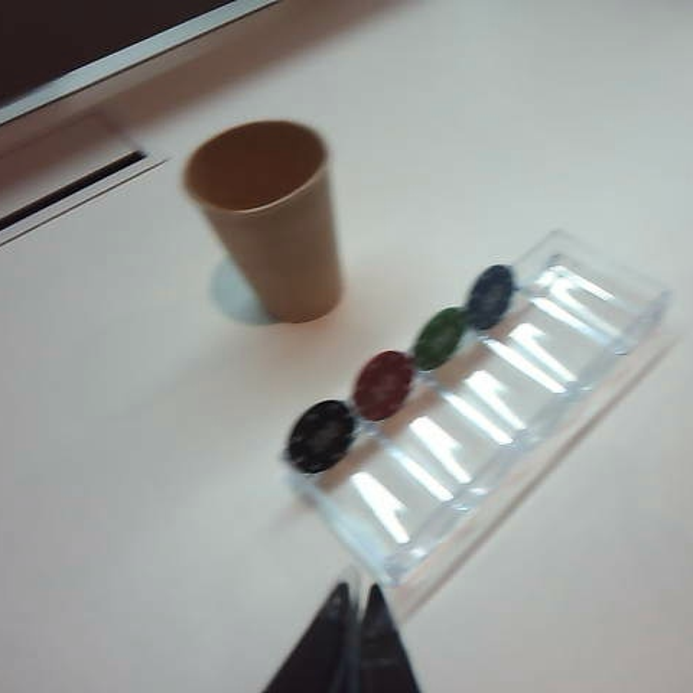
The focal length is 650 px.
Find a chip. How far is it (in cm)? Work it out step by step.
Location: (322, 435)
Edge pixels: (291, 467), (349, 409)
Apparent size = sqrt((349 - 291)**2 + (467 - 409)**2) = 82 px
Actual size ~ 3.7 cm
Depth = focal length * actual size / apparent size = 650 * 3.7 / 82 = 29.3 cm
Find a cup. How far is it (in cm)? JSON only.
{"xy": [270, 217], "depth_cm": 30.9}
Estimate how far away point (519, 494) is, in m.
0.302
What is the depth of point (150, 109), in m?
0.542
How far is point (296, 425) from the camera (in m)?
0.291
